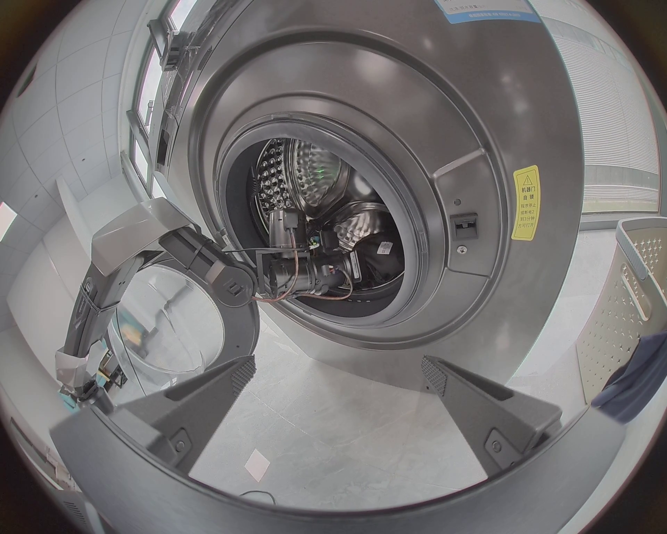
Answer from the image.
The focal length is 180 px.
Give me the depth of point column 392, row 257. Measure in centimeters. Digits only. 28.5
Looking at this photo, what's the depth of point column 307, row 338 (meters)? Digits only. 0.458
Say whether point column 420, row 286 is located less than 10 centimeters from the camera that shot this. Nope
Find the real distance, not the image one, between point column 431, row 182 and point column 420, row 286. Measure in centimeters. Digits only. 10.6
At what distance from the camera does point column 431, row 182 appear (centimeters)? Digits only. 11.5
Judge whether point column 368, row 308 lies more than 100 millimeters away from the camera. Yep
